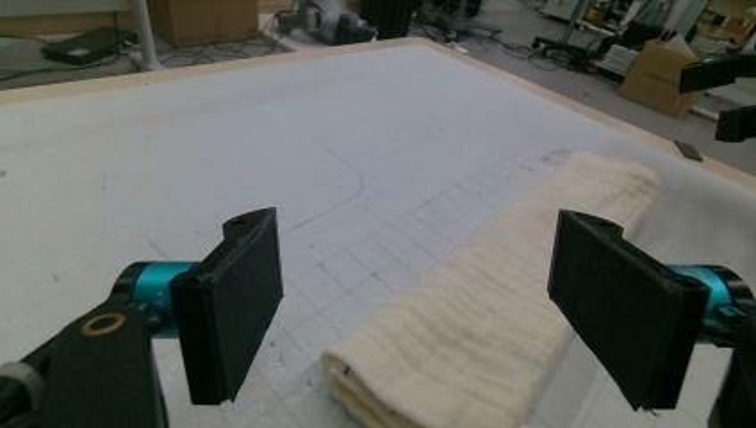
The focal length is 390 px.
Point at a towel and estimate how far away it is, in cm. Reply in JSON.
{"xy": [444, 362], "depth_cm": 15.9}
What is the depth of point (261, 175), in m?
0.271
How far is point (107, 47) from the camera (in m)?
1.827
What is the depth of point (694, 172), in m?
0.400
